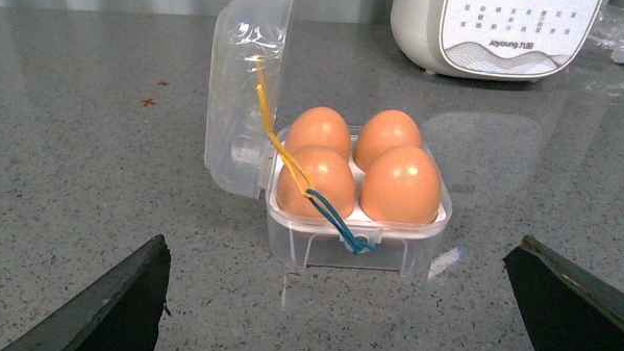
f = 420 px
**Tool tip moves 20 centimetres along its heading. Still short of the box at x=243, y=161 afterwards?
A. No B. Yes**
A

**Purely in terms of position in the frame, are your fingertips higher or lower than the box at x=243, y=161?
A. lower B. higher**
A

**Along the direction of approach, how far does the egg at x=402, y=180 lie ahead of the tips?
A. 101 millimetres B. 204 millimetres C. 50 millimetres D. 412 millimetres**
A

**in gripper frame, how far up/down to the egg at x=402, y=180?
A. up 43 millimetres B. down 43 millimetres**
B

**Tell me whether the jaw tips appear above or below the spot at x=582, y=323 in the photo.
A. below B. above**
B

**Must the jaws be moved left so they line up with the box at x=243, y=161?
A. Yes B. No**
A

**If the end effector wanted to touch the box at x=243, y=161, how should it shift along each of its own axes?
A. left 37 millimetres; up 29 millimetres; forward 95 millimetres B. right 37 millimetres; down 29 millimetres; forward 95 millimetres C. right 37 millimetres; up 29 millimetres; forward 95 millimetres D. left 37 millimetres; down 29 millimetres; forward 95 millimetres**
D

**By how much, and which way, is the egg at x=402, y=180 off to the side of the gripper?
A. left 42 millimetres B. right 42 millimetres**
B

